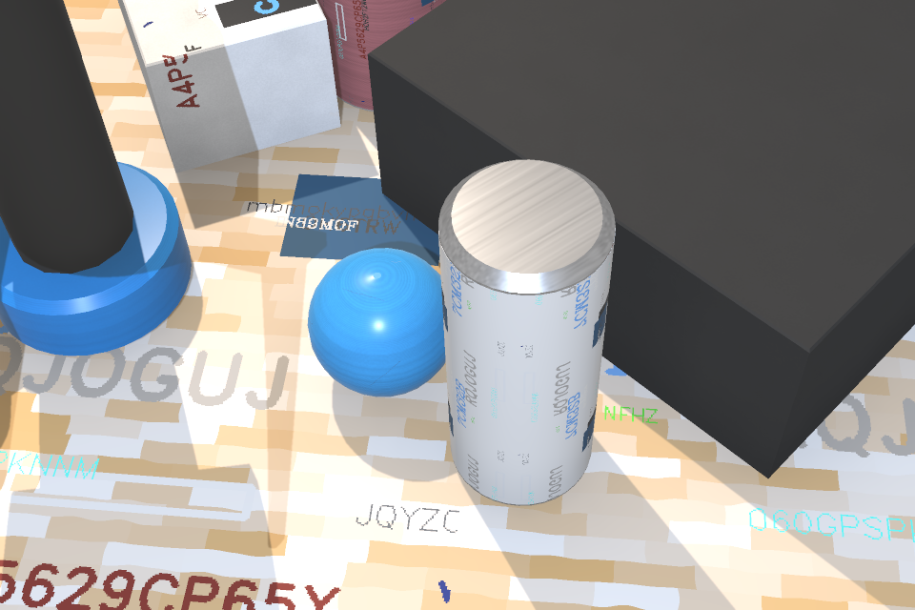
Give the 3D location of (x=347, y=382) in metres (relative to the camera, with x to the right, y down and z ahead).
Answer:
(-0.041, 0.029, 0.482)

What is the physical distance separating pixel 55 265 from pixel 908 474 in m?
0.33

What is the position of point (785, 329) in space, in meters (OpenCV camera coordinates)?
(0.107, 0.008, 0.422)

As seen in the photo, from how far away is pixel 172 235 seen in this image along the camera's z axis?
0.52m

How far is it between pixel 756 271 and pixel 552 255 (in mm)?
95

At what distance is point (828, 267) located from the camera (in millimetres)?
437

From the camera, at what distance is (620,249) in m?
0.46

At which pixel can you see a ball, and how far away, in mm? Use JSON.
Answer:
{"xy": [378, 322], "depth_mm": 466}

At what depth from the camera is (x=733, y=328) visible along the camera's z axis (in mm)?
439

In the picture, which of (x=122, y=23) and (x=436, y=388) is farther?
(x=122, y=23)

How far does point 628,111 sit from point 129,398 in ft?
0.73

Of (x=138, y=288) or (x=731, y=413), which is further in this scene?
(x=138, y=288)

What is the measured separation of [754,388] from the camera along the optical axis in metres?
0.45

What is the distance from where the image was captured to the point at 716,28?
0.51 meters

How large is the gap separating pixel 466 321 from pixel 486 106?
122mm

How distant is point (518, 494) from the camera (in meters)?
0.47

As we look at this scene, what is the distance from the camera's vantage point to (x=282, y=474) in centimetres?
48.8

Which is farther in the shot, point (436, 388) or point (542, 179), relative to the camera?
point (436, 388)
